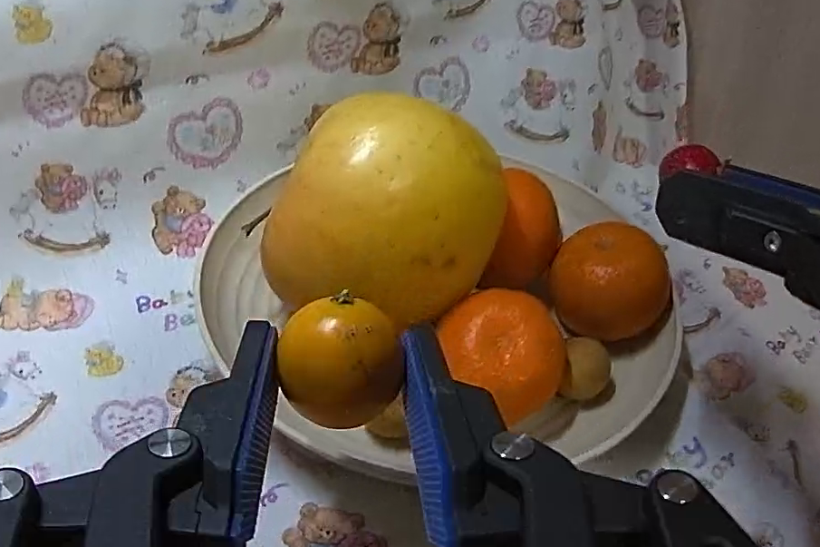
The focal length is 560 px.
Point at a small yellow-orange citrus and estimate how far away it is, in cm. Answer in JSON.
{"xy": [341, 356], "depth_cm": 11.1}
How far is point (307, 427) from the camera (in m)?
0.165
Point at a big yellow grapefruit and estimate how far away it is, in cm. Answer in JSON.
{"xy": [382, 207], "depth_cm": 16.3}
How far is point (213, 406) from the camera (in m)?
0.089
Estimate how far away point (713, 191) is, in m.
0.117
